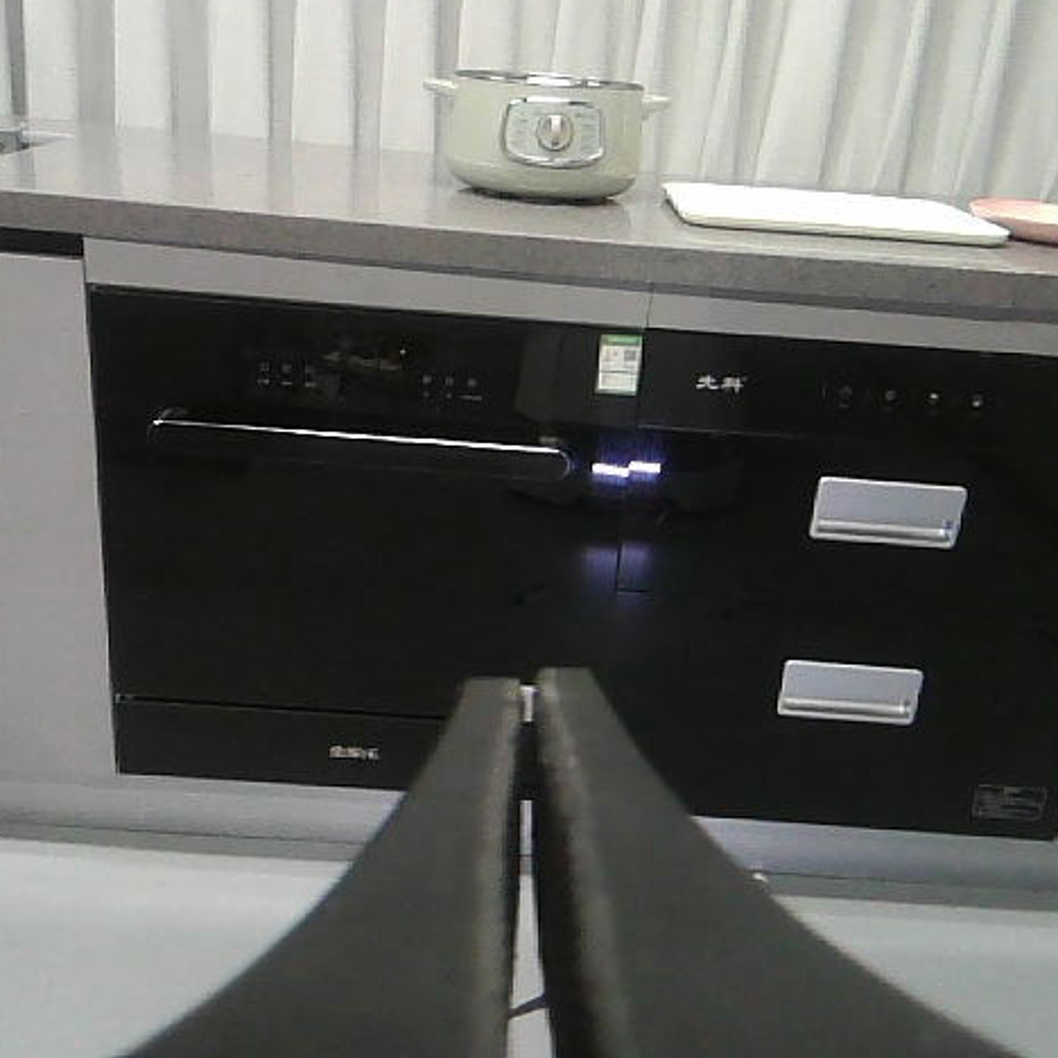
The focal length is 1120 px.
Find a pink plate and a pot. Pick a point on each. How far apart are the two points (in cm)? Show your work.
Pink plate: pixel (1050, 222), depth: about 127.8 cm
Pot: pixel (536, 136), depth: about 126.8 cm
Offset across the image: about 59.2 cm
Depth offset = 127.8 - 126.8 = 1.0 cm
Total distance = sqrt(offset across the image^2 + depth offset^2) = sqrt(59.2^2 + 1.0^2) = 59.2 cm
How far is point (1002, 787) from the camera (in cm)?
138.2
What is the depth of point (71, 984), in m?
1.223
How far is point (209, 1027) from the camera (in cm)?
6.1
